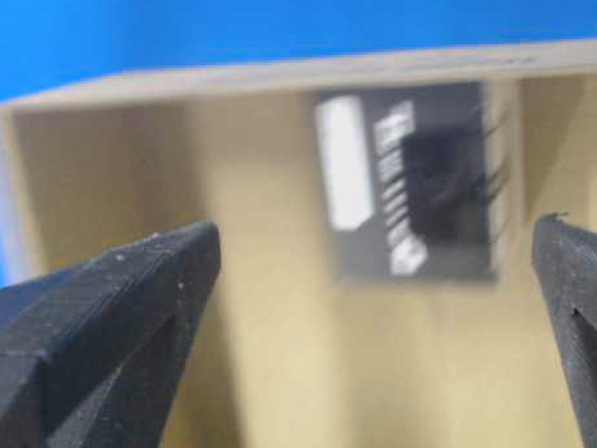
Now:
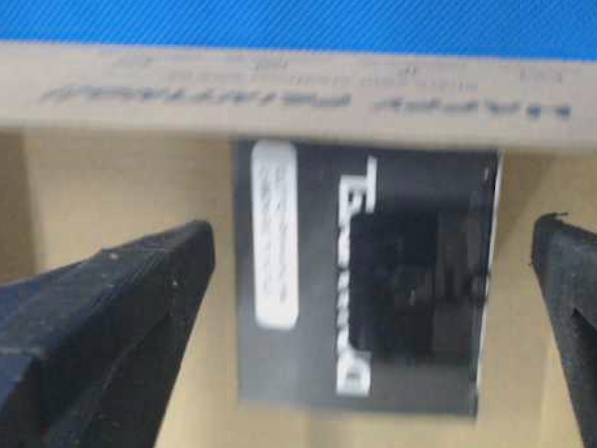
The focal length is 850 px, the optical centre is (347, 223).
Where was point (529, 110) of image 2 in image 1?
[506, 61]
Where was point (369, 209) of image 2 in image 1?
[407, 136]
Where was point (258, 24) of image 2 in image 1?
[346, 39]
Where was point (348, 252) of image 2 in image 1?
[397, 167]
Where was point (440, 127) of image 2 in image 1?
[441, 70]
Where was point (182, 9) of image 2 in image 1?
[294, 35]
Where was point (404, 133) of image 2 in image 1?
[416, 74]
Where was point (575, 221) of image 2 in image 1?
[590, 162]
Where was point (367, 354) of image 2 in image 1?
[417, 241]
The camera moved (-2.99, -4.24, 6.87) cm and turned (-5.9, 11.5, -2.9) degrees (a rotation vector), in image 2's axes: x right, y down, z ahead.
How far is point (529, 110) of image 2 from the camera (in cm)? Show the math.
Same point in image 1: (506, 61)
Lens distortion: small
Corrected for the turn = (506, 61) rotated by (5.9, -11.5, 2.9) degrees = (346, -24)
Parallax in x = 346 - 529 = -183 px
Pixels from centre = 346 - 347 = -1 px
Depth = (focal length × move right - pixels from centre × move ahead) / parallax = (850 × (-2.99) - (-1) × 6.87) / (-183) = (-2541.5 - (-6.87)) / (-183) = -2534.63 / (-183) = 13.9 cm
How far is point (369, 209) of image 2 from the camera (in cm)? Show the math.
Same point in image 1: (407, 136)
Lens distortion: small
Corrected for the turn = (407, 136) rotated by (5.9, -11.5, 2.9) degrees = (242, 44)
Parallax in y = 44 - 209 = -165 px
Pixels from centre = 44 - 223 = -179 px
Depth = (focal length × move down - pixels from centre × move ahead) / parallax = (850 × (-4.24) - (-179) × 6.87) / (-165) = (-3604 - (-1229.73)) / (-165) = -2374.27 / (-165) = 14.4 cm
